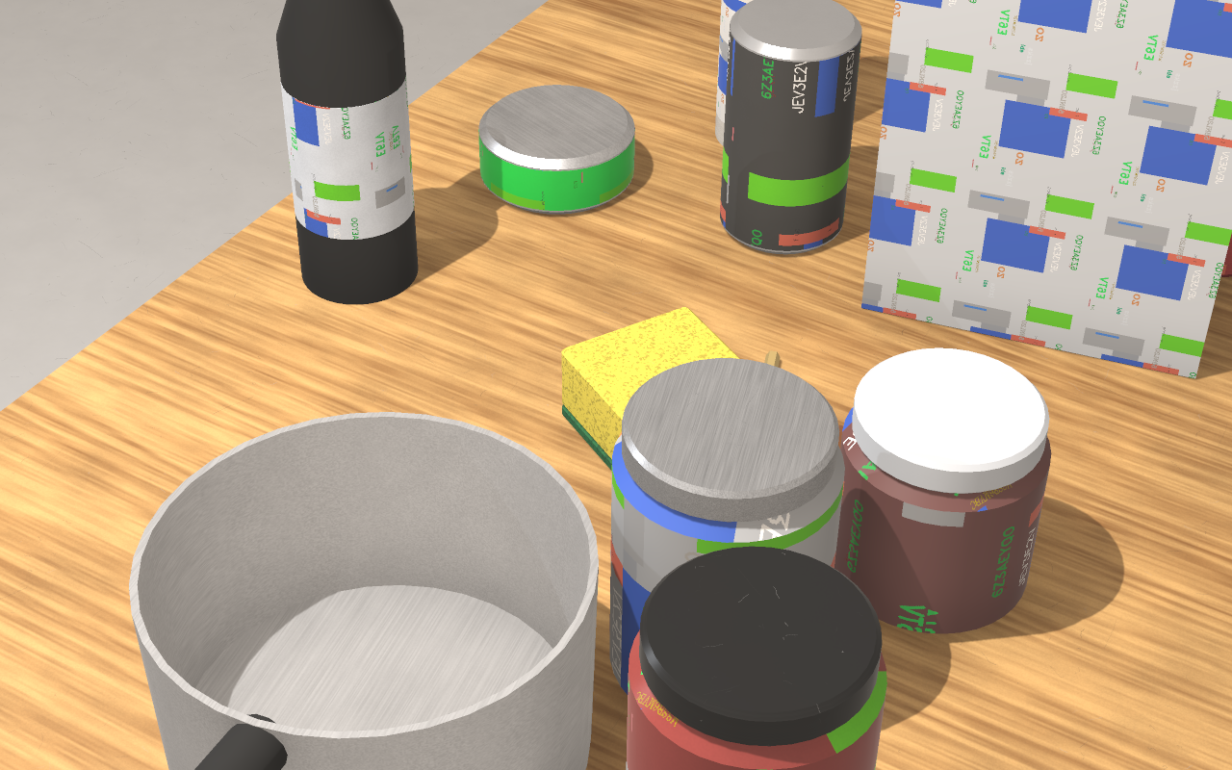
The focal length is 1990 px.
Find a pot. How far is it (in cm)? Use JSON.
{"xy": [371, 603], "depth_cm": 83.7}
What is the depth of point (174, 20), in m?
2.69
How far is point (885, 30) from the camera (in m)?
1.24
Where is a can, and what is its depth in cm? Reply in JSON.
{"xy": [556, 149], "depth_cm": 105.8}
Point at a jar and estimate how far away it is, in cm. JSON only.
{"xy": [756, 667], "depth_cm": 61.5}
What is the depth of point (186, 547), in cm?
76.8
